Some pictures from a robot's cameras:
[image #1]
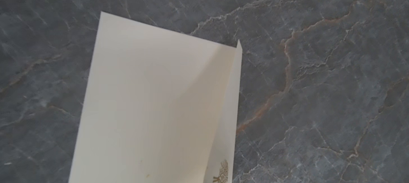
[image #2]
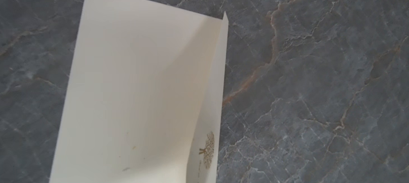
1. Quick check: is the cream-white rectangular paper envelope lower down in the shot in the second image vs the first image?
No.
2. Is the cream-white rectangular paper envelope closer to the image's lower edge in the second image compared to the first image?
No.
